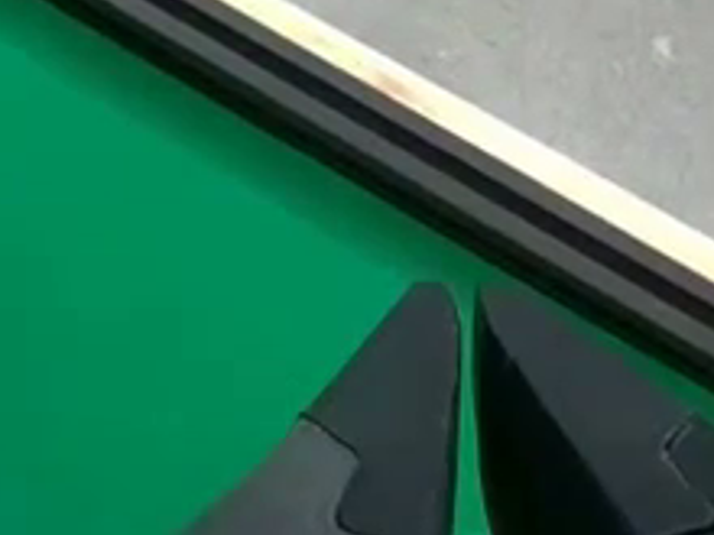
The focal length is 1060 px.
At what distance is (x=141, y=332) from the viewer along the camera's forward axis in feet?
0.91

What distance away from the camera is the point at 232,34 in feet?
0.99

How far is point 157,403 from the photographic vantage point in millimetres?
270

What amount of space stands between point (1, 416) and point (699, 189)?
1215 mm

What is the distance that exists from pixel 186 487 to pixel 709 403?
139 mm

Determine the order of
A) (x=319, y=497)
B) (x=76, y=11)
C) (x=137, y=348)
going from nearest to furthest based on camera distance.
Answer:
(x=319, y=497)
(x=137, y=348)
(x=76, y=11)

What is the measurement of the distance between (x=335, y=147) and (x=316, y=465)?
0.766ft

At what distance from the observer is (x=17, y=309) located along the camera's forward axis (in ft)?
0.90

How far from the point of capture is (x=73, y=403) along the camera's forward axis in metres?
0.27

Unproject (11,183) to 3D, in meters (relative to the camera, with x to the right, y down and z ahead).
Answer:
(-0.094, -0.023, 0.289)

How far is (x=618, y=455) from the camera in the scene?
2.80 inches

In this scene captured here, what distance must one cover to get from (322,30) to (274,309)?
0.284 ft

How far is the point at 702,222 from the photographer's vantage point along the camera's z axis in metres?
1.33

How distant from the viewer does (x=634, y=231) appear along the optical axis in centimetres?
29.2

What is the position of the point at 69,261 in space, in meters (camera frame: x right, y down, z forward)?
(-0.075, -0.002, 0.282)

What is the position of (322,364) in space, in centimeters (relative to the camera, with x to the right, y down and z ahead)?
(-0.9, 2.4, 27.8)

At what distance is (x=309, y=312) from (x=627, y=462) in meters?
0.21

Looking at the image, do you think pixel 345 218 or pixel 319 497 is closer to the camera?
pixel 319 497

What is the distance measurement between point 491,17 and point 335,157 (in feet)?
3.87

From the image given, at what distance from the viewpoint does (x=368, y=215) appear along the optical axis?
296 mm

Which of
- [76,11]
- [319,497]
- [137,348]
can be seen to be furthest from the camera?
[76,11]

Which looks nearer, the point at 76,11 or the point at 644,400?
the point at 644,400
